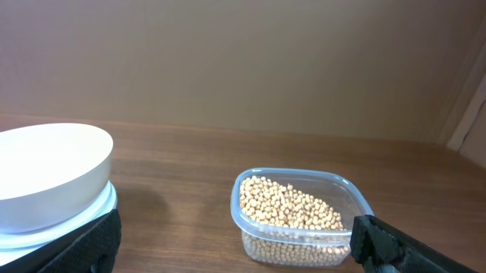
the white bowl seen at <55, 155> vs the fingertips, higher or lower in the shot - higher
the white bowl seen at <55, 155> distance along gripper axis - 234 mm
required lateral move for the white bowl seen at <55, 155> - left
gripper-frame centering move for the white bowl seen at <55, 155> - left by 269 mm; down by 99 mm
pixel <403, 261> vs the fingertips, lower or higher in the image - lower
